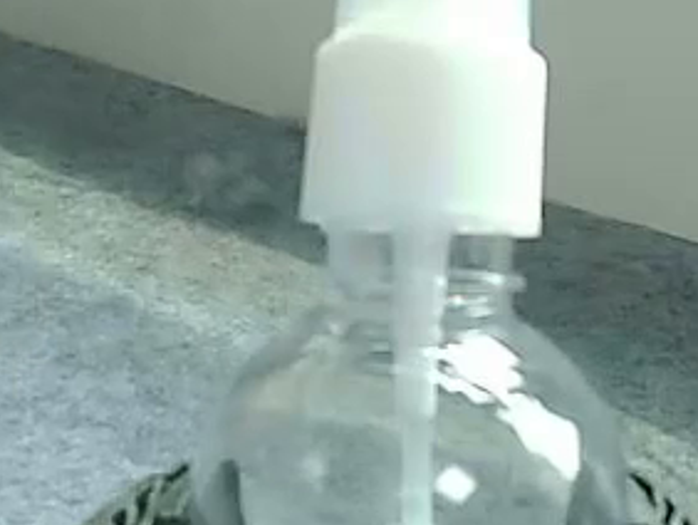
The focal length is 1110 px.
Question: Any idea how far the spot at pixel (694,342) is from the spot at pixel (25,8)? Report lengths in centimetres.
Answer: 39 centimetres

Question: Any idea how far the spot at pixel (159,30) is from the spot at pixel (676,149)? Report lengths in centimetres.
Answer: 26 centimetres

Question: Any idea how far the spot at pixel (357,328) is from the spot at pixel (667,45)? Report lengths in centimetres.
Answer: 38 centimetres

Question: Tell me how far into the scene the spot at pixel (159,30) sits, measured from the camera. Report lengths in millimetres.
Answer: 561 millimetres

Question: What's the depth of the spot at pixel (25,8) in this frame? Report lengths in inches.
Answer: 23 inches

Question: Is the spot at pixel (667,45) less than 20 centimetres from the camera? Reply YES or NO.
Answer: NO

